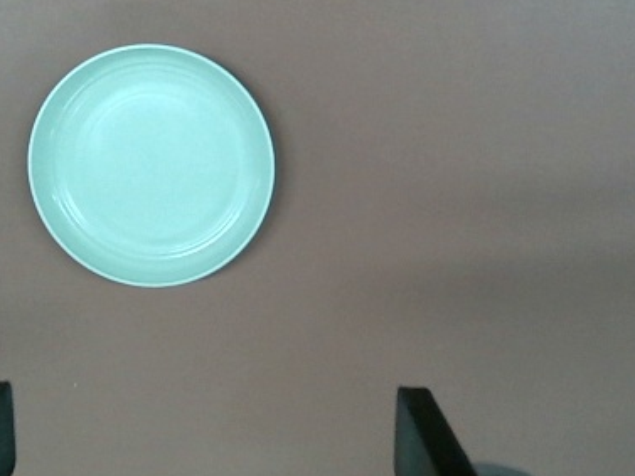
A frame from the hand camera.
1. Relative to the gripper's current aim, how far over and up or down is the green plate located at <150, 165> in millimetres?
That's 71 mm to the left and 14 mm up.
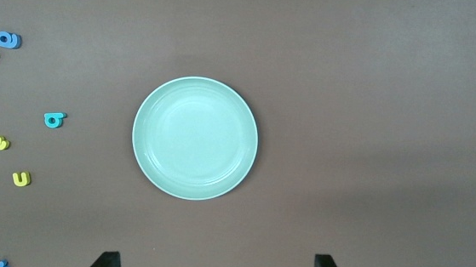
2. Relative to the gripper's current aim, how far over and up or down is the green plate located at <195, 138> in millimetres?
That's 62 mm to the left and 21 mm up.
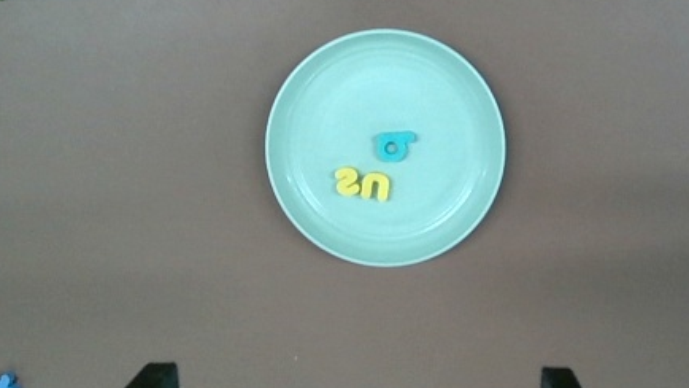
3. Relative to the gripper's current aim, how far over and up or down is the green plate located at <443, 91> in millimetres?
That's 46 mm to the right and 73 mm up.
